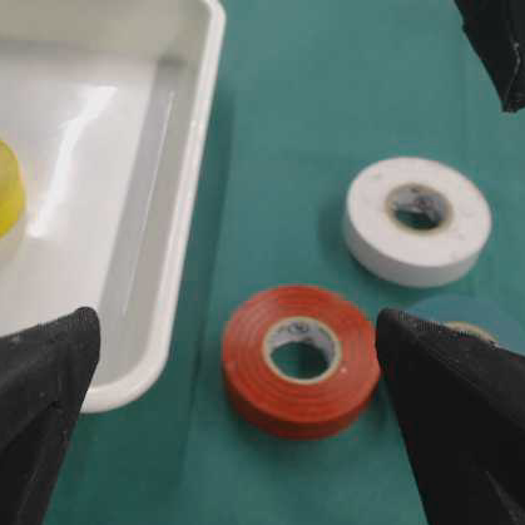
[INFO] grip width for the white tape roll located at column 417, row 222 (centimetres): 7.4
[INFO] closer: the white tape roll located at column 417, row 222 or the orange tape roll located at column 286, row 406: orange tape roll
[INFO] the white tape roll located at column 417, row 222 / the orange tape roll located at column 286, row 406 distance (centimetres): 14.9
